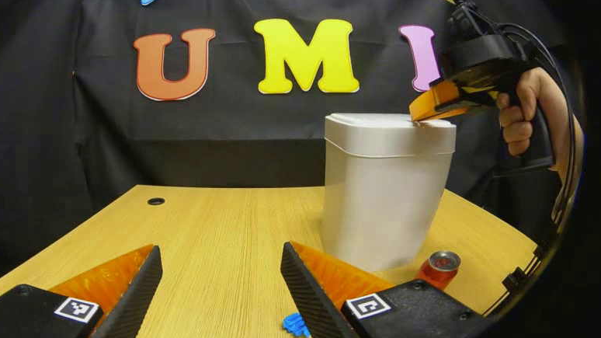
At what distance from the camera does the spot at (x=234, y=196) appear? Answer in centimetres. 66.2
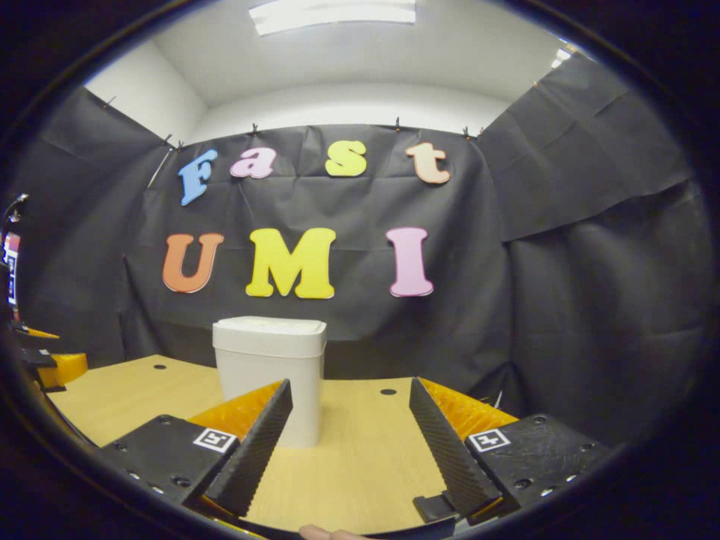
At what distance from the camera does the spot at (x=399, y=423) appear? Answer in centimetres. 48.4
